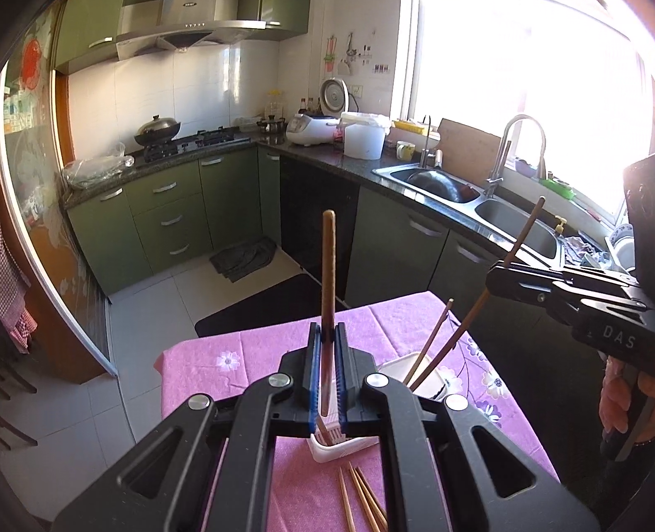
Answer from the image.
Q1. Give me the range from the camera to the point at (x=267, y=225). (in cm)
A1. Close to 177.9 centimeters.

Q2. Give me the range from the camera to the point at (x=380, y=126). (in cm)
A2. Close to 104.4 centimeters.

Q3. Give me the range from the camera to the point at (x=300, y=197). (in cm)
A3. Close to 131.5 centimeters.

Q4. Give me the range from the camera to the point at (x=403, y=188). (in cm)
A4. Close to 86.4 centimeters.

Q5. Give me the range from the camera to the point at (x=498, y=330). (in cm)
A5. Close to 68.3 centimeters.

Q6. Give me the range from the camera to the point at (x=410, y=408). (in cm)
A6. Close to 6.4 centimeters.

